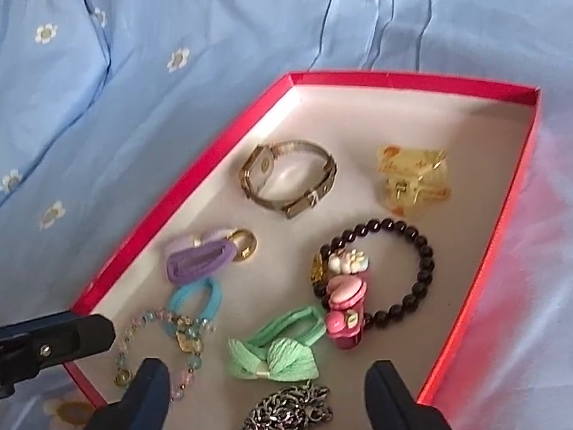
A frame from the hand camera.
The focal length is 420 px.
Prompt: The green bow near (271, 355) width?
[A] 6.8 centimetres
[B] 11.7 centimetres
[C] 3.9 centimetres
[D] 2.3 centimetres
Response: C

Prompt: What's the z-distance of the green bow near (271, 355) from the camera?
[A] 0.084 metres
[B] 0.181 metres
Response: B

